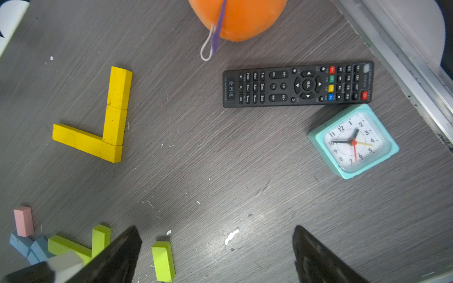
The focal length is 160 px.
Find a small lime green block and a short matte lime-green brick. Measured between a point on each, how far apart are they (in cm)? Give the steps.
Small lime green block: at (162, 255), depth ≈ 27.7 cm
Short matte lime-green brick: at (59, 245), depth ≈ 34.8 cm
Gap across the image ≈ 25.6 cm
Depth gap = 34.8 - 27.7 = 7.1 cm
Distance = √(gap across the image² + depth gap²) = √(25.6² + 7.1²) = 26.6 cm
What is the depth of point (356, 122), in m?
0.175
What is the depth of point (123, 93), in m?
0.270
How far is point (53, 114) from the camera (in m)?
0.340
